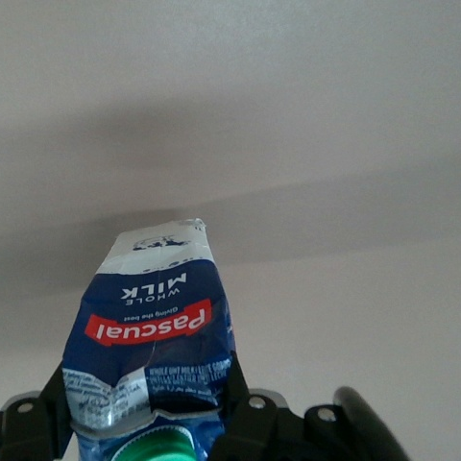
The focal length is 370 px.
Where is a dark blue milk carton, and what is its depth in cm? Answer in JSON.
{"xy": [146, 365], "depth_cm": 13.7}
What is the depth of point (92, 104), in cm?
34.2
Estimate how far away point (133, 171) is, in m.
0.367
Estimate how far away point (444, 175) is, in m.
0.357
